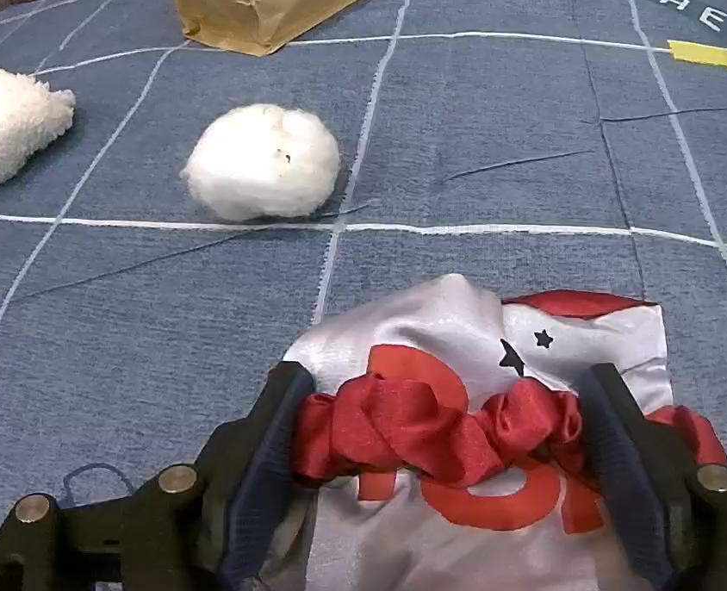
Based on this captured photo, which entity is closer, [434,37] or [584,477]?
[584,477]

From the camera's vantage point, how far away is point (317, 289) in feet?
0.506

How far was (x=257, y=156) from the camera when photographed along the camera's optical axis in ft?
0.491

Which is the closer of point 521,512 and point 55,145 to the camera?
point 521,512

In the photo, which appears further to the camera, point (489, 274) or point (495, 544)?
point (489, 274)

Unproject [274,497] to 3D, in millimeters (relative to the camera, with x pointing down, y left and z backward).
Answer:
(36, 17, -90)

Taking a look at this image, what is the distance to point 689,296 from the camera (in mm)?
130

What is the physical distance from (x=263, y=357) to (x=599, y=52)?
19.3 centimetres

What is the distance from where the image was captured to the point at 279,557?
3.71 inches

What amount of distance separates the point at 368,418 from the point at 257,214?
0.084 metres

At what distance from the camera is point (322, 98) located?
0.209m

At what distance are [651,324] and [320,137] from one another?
0.355 feet

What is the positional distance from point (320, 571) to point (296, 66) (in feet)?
0.691

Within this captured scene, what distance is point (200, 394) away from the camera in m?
0.141

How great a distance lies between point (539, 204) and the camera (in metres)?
0.159

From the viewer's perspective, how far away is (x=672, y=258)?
139mm

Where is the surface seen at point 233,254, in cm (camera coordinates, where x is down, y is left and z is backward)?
(-1.2, 4.2, -16.7)

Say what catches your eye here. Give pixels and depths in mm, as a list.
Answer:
- white cotton ball [264,161]: 149 mm
- red scrunchie [440,434]: 95 mm
